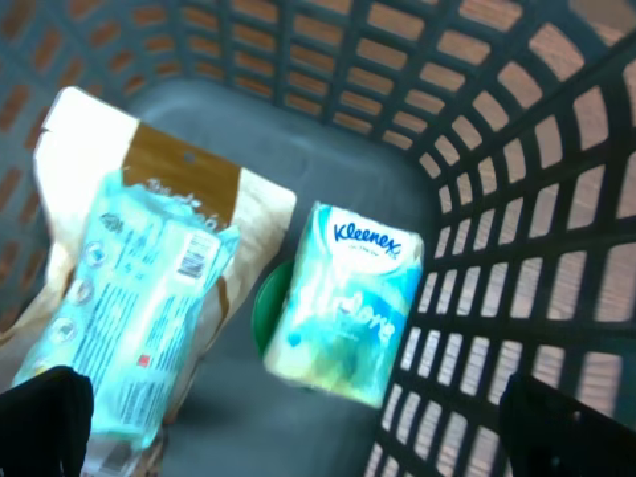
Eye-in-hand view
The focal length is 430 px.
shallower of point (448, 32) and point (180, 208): Point (448, 32).
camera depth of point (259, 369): 28 cm.
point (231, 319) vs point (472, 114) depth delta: 5 cm.
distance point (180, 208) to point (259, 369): 12 cm.
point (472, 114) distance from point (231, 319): 19 cm.
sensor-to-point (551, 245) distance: 18 cm.
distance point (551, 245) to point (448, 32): 10 cm.
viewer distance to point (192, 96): 30 cm.
